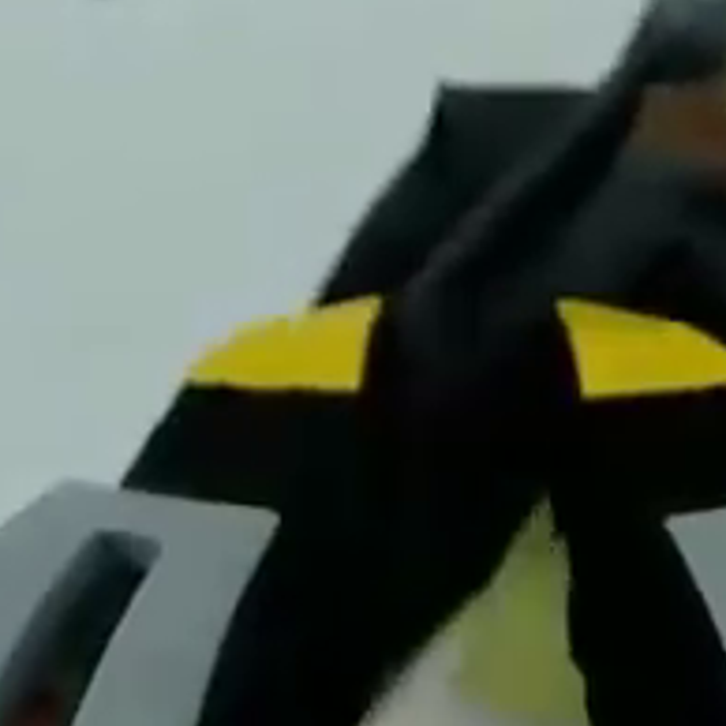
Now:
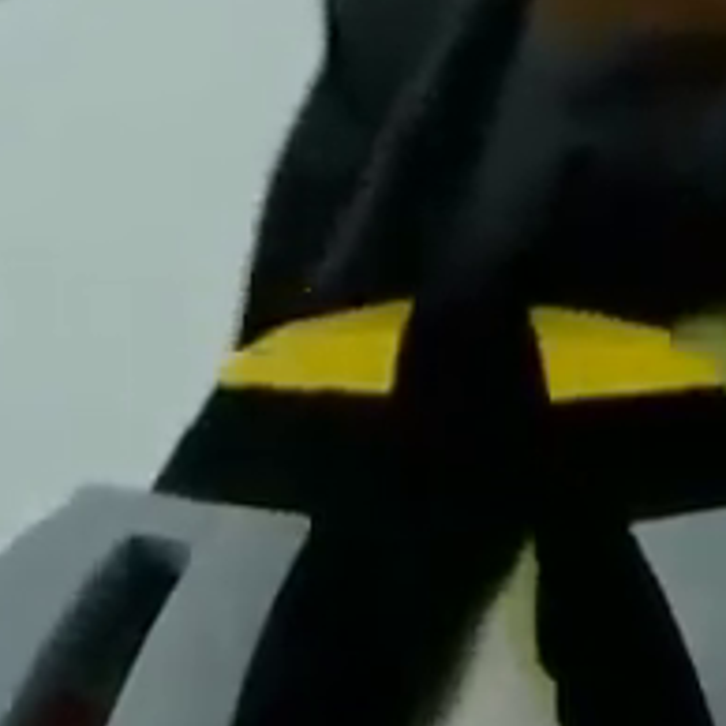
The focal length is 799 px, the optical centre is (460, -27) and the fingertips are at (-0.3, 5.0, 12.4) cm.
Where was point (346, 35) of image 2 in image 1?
[449, 129]
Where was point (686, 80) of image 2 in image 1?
out of view
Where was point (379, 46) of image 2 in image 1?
[480, 149]
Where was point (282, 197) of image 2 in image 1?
[358, 253]
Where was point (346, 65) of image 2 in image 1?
[446, 153]
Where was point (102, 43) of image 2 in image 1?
[212, 71]
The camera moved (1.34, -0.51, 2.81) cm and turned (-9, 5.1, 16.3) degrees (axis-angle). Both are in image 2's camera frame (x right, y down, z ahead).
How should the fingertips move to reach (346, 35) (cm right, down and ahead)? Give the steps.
Same point in image 1: (449, 129)
Lens distortion: small
Corrected for the turn = (449, 129) rotated by (9, -5.1, -16.3) degrees = (405, 10)
Shift in x = 405 - 346 = 59 px
Pixels from centre = 405 - 460 = -55 px
Depth = (focal length × move right - pixels from centre × move ahead) / shift = (799 × 1.34 - (-55) × 2.81) / 59 = (1070.66 - (-154.55)) / 59 = 1225.21 / 59 = 20.8 cm
Right of the camera = (x - centre x) × depth / focal length = (346 - 460) × 20.8 / 799 = -3.0 cm
Down from the camera = (y - centre y) × depth / focal length = (35 - (-27)) × 20.8 / 799 = 1.6 cm
From the fingertips = (right, down, depth) - fingertips = (-3.0, 1.6, 20.8) - (-0.3, 5.0, 12.4) = (-2.7, -3.4, 8.4) cm
Is that point where the fingertips would close? no
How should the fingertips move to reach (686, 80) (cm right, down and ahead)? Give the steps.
Same point in image 1: out of view, so can't triangulate
Estimated depth ≈ 13.5 cm
Right of the camera ≈ 4.0 cm
Down from the camera ≈ 1.9 cm
From the fingertips = (right, down, depth) - fingertips = (4.0, 1.9, 13.5) - (-0.3, 5.0, 12.4) = (4.3, -3.1, 1.1) cm
Is that point where the fingertips would close? no
